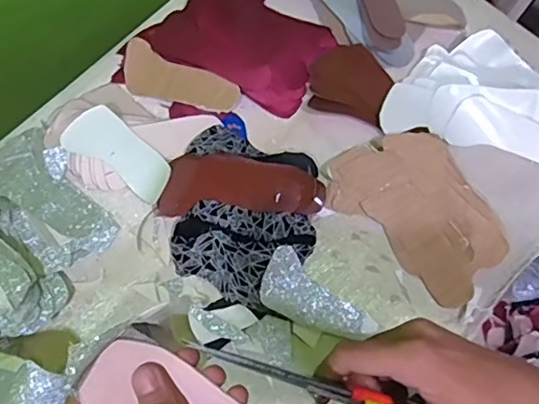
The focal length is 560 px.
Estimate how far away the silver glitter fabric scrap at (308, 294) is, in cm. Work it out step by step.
Edge pixels: (276, 249), (373, 334)
Actual span ~ 15.5 cm
Span in pixels = sqrt((373 - 276)**2 + (334 - 249)**2) = 129 px
Depth = focal length * actual span / span in pixels = 560 * 15.5 / 129 = 67.3 cm
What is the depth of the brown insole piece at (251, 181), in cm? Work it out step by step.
Edge pixels: (163, 189), (324, 186)
Actual span ~ 19.9 cm
Span in pixels = sqrt((324 - 163)**2 + (189 - 186)**2) = 161 px
Depth = focal length * actual span / span in pixels = 560 * 19.9 / 161 = 69.2 cm
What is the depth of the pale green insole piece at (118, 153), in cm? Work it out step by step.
Edge pixels: (73, 120), (167, 182)
Actual span ~ 14.5 cm
Span in pixels = sqrt((167 - 73)**2 + (182 - 120)**2) = 113 px
Depth = focal length * actual span / span in pixels = 560 * 14.5 / 113 = 71.9 cm
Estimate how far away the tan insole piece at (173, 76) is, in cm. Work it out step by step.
Edge pixels: (124, 55), (233, 107)
Actual span ~ 16.7 cm
Span in pixels = sqrt((233 - 124)**2 + (107 - 55)**2) = 121 px
Depth = focal length * actual span / span in pixels = 560 * 16.7 / 121 = 77.3 cm
